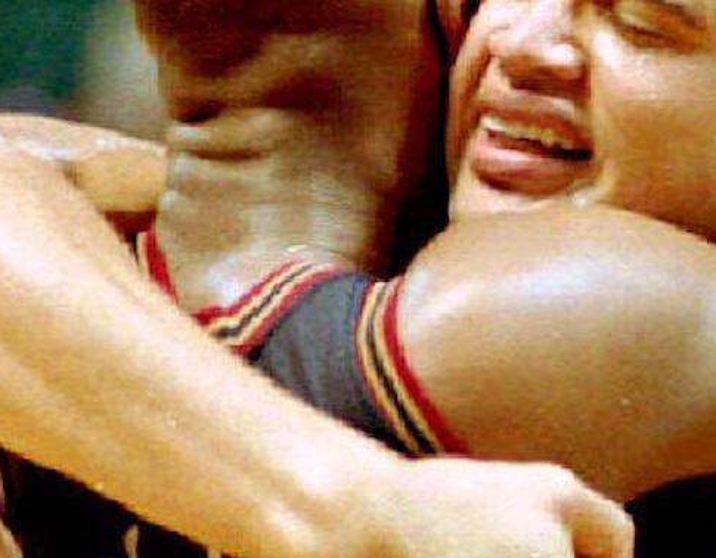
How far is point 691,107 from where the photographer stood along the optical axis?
4.16 meters

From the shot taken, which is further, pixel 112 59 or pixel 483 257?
pixel 112 59

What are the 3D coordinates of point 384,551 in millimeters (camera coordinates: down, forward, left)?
(179, 3527, -17)

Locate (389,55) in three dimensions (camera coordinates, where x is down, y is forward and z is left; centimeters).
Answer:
(-18, 427, -2)

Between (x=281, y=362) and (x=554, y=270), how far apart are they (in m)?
0.29

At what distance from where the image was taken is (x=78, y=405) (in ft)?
12.2

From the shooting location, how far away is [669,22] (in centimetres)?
416

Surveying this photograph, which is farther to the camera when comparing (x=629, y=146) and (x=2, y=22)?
(x=2, y=22)

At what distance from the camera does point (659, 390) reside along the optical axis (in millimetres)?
3752

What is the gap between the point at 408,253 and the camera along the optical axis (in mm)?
4427

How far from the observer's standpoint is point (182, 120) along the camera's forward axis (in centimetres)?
434

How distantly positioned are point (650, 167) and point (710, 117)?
0.06 meters

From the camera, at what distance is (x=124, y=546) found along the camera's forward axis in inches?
161

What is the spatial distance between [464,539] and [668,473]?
1.12 feet

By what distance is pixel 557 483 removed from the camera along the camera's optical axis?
3559 mm

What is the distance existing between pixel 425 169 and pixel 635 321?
0.71m

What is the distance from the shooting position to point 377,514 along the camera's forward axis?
3.54m

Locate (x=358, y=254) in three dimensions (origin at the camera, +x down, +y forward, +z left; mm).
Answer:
(-19, 4236, 0)

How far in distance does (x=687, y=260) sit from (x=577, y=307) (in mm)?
155

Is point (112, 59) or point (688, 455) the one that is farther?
point (112, 59)

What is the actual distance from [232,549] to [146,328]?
20 cm
